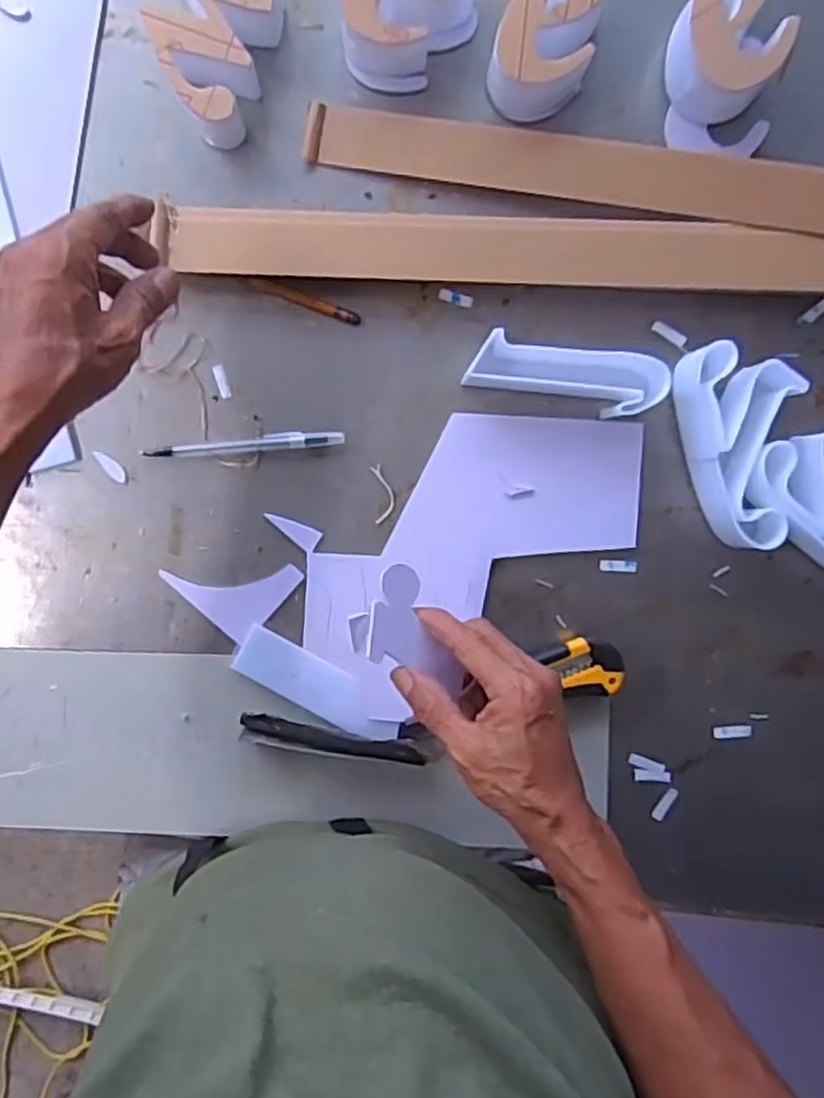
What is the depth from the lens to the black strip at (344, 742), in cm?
53.2
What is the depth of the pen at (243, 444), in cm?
53.6
